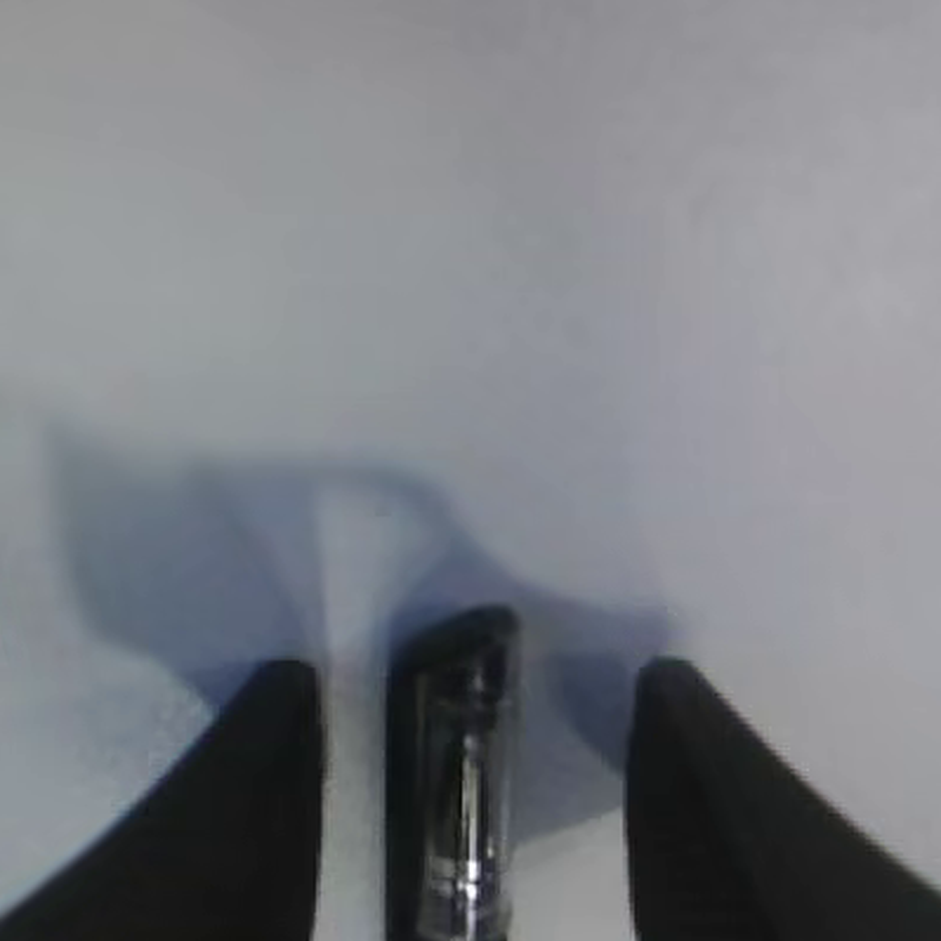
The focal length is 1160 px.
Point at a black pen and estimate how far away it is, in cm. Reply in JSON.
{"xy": [453, 685], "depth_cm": 10.6}
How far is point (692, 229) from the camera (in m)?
0.102
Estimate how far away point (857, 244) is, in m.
0.104
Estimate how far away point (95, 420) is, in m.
0.101
